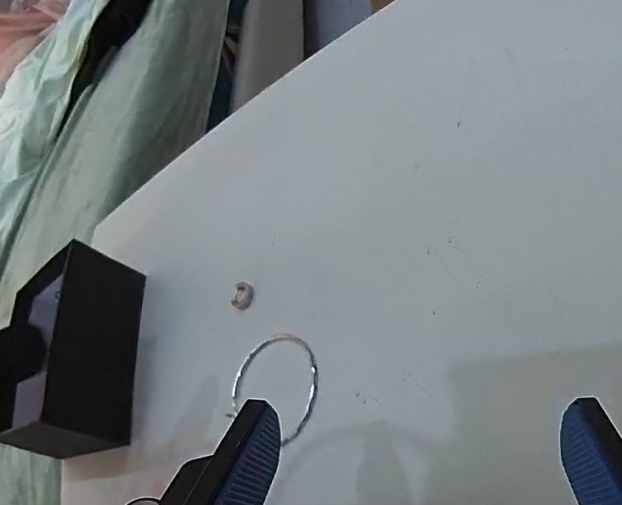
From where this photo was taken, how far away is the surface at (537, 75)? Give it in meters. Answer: 0.188 meters
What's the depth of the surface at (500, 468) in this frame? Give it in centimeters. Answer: 13.8 centimeters
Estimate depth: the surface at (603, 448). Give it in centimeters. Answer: 8.2 centimeters
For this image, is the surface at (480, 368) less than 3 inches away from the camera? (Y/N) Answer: N
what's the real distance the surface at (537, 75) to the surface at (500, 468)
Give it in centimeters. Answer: 15.0 centimeters
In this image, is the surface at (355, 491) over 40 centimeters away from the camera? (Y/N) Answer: N
